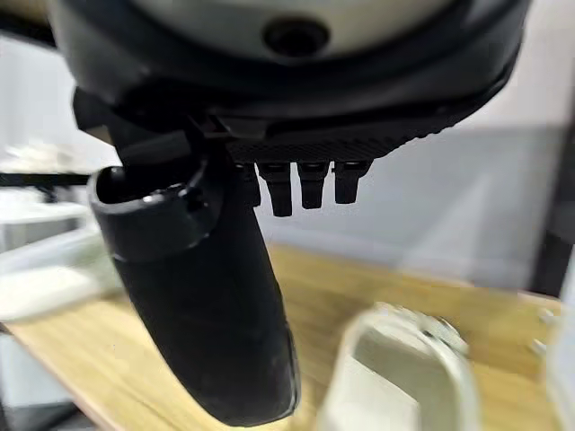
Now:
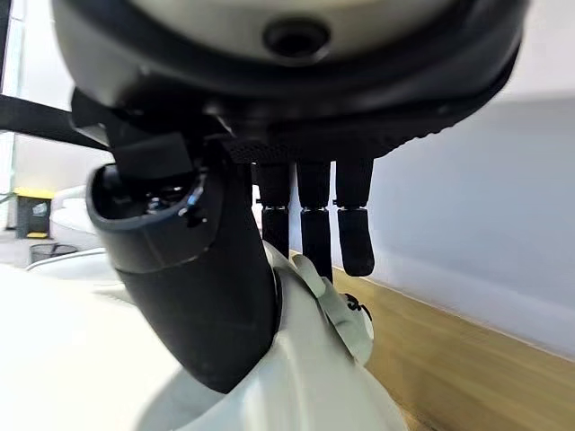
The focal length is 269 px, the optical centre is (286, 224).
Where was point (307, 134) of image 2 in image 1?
on the gripper
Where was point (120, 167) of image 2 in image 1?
on the gripper
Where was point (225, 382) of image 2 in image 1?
on the gripper
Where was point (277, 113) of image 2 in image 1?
on the gripper
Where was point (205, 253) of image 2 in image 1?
on the gripper
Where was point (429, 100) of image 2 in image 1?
on the gripper
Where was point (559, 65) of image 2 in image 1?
hidden
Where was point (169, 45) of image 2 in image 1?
on the gripper
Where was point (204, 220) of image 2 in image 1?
on the gripper
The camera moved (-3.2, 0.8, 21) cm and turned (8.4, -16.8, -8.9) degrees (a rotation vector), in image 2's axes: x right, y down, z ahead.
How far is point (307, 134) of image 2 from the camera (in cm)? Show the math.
Same point in image 1: it moves with the camera, so can't triangulate
Depth ≈ 6.1 cm
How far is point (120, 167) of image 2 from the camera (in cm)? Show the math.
Same point in image 1: it moves with the camera, so can't triangulate
Depth ≈ 5.5 cm
